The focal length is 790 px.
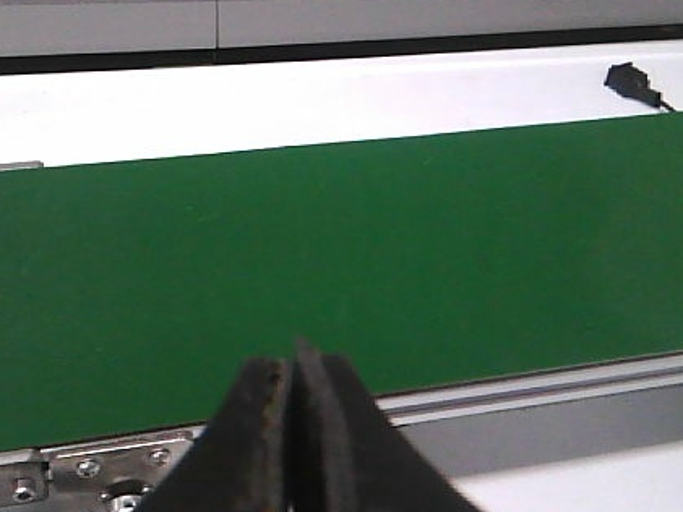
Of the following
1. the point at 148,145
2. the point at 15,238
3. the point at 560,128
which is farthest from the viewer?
the point at 148,145

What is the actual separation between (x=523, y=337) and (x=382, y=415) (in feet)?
0.772

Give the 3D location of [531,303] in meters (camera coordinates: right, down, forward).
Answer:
(0.079, 0.020, 0.340)

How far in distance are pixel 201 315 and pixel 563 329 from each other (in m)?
0.147

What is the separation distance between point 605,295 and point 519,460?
8.3cm

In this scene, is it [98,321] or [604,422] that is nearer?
[98,321]

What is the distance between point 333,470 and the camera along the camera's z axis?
8.9 cm

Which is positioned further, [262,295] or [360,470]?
[262,295]

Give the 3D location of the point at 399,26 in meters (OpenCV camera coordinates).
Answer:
(0.043, -0.169, 0.586)

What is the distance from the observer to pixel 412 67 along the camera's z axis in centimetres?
58.4

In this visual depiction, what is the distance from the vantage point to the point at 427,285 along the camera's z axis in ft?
1.119

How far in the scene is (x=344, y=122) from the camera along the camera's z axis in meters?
0.529

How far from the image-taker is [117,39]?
0.539 metres

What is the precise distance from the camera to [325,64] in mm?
576

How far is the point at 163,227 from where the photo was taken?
0.350 m

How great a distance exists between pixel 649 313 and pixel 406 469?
28.3 cm

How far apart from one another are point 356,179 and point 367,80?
20.2cm

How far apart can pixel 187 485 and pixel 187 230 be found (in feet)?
0.906

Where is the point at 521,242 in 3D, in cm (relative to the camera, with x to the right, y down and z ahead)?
(8.1, -0.6, 36.6)

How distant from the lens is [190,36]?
0.550 meters

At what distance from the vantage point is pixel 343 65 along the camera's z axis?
1.892 ft

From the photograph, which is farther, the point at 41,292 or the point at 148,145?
the point at 148,145

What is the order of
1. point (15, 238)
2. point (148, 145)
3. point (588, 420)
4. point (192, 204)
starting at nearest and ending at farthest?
1. point (15, 238)
2. point (192, 204)
3. point (588, 420)
4. point (148, 145)
